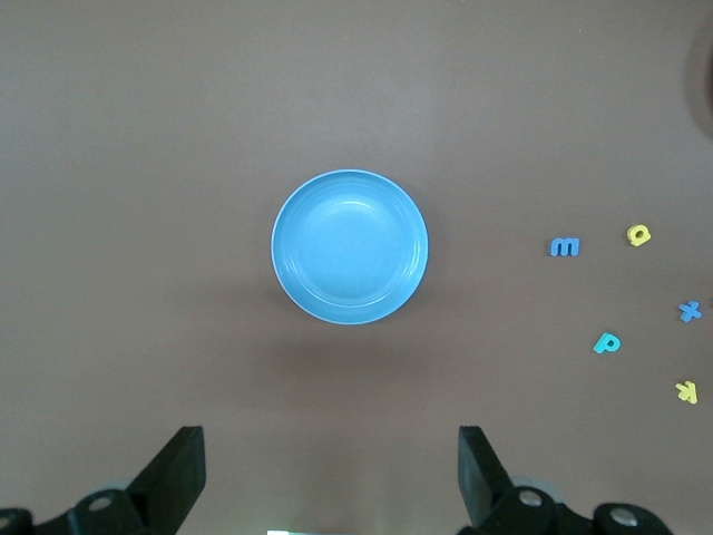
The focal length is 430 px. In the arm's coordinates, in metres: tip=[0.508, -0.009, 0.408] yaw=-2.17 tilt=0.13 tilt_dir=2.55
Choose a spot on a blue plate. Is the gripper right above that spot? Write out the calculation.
Blue plate: at (350, 246)
Going straight down, the gripper lands at: (351, 251)
Gap right in the picture ≈ -0.002 m
Gap up in the picture ≈ 0.006 m
Picture right, in the arm's axes = (cos(yaw), sin(yaw)) = (cos(-2.17), sin(-2.17)) = (-0.564, -0.826)
Picture up, in the arm's axes = (-sin(yaw), cos(yaw)) = (0.826, -0.564)
Move = gap right * picture right + gap up * picture up = -0.002 * (-0.564, -0.826) + 0.006 * (0.826, -0.564) = (0.006, -0.002) m
Target = tip + move = (0.508, -0.009) + (0.006, -0.002) = (0.514, -0.011) m
Distance to move = sqrt(0.006^2 + (-0.002)^2) = 0.006 m
Lined up (within 0.02 m)? 0.006 < 0.02, so yes
